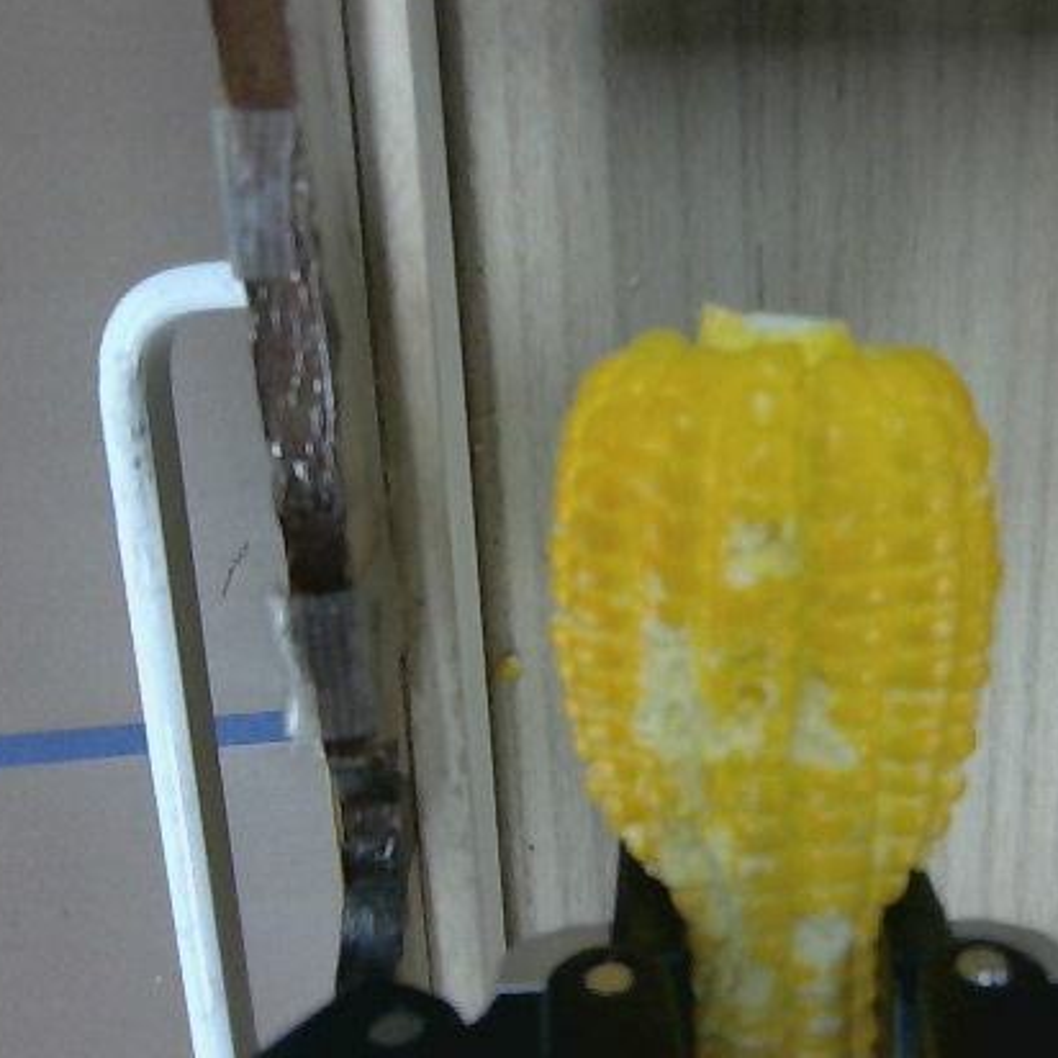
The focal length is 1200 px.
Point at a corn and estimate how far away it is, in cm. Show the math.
Position in the image: (776, 620)
Edges: (556, 666), (980, 708)
Apparent span = √((980 − 556)² + (708 − 666)²) = 426 px
Physical span ≈ 4.3 cm
Distance from the camera = focal length × physical span / apparent span = 1200 × 4.3 / 426 = 12.1 cm
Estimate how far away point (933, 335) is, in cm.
20.5
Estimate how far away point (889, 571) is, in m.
0.114
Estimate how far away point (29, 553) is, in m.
0.352
